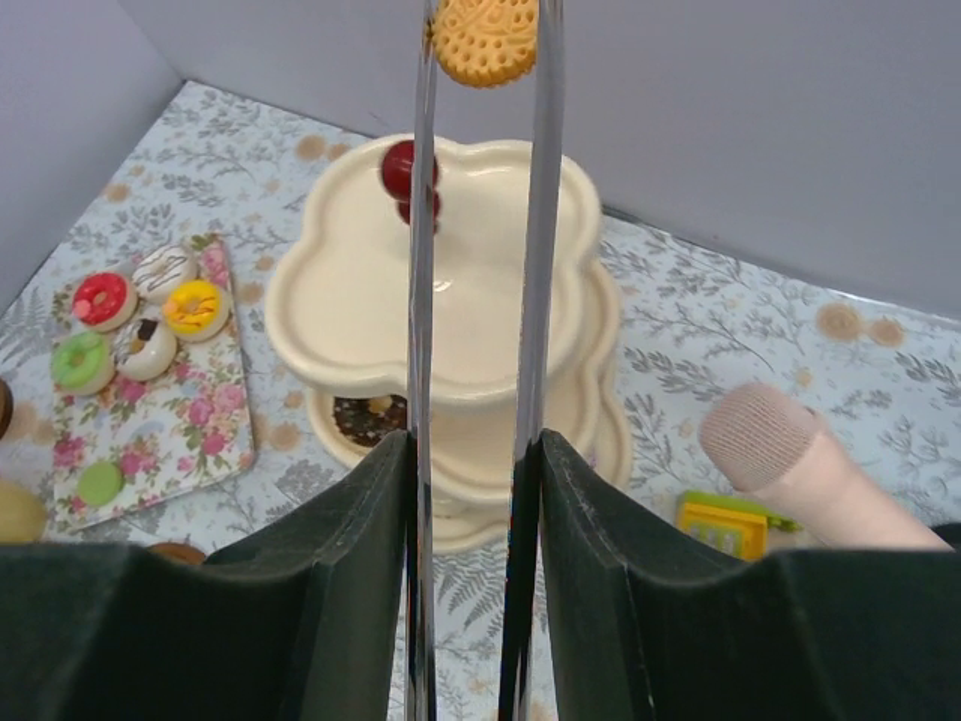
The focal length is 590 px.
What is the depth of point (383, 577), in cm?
10.0
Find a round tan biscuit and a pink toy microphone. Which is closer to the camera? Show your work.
Round tan biscuit: pixel (484, 38), depth ≈ 19.5 cm
Pink toy microphone: pixel (781, 451), depth ≈ 23.9 cm
Depths: 19.5 < 23.9
Answer: round tan biscuit
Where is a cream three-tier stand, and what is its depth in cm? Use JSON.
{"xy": [451, 301], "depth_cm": 32.6}
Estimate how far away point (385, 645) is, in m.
0.103
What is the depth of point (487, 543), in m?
0.514
